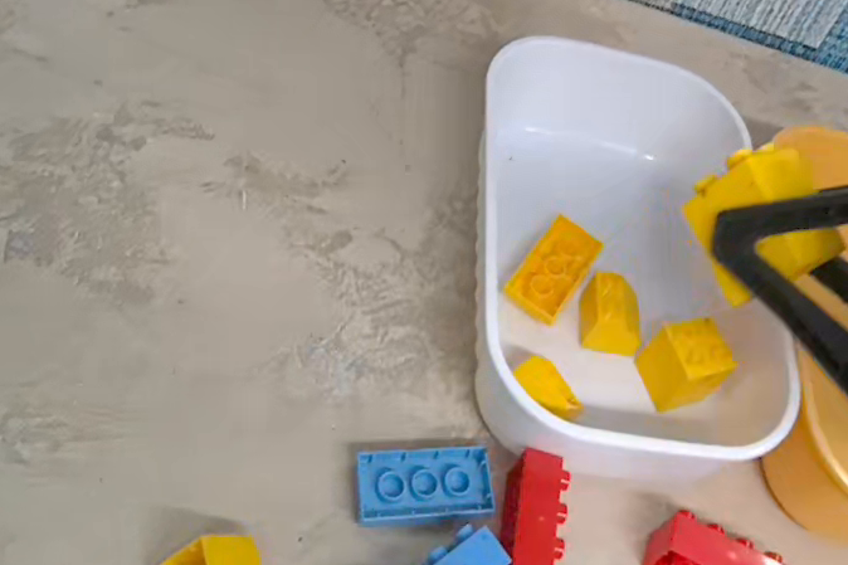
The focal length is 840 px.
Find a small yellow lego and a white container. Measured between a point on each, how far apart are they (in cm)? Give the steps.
Small yellow lego: pixel (564, 253), depth: about 47.8 cm
White container: pixel (605, 127), depth: about 54.6 cm
Difference across the image: about 8.8 cm
Depth difference = 54.6 - 47.8 = 6.8 cm
Straight-line distance = sqrt(difference across the image^2 + depth difference^2) = sqrt(8.8^2 + 6.8^2) = 11.1 cm
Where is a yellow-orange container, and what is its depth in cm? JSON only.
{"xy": [823, 490], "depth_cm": 42.2}
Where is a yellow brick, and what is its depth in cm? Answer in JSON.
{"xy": [605, 316], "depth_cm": 46.3}
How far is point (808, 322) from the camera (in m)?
0.267
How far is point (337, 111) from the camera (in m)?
0.505
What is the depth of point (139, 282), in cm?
41.7
